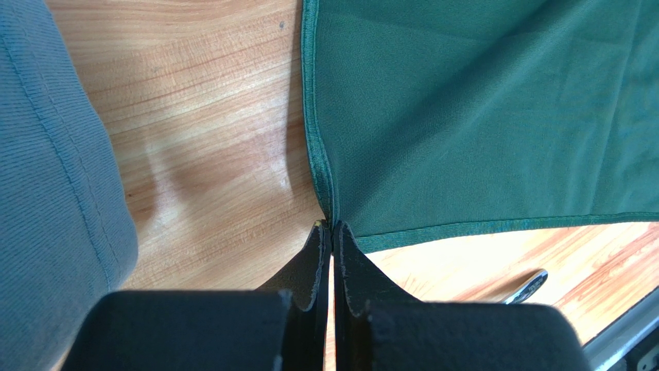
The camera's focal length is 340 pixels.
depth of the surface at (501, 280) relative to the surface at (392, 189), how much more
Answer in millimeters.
approximately 56 millimetres

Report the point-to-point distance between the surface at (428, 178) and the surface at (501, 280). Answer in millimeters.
approximately 105 millimetres

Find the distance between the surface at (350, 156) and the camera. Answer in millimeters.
approximately 167 millimetres

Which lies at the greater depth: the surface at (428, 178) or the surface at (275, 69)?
the surface at (428, 178)

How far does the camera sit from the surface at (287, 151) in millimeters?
approximately 155 millimetres

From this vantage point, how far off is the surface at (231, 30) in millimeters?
approximately 135 millimetres

